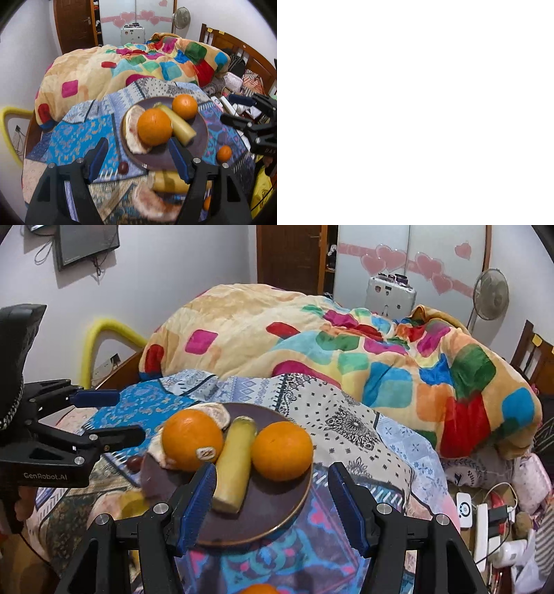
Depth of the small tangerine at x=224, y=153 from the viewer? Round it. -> 15 centimeters.
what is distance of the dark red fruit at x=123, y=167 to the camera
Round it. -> 17 centimeters.
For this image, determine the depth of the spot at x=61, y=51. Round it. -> 168 centimeters.
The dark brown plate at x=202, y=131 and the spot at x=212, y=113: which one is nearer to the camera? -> The dark brown plate at x=202, y=131.
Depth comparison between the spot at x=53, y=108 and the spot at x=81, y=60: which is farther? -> The spot at x=81, y=60.
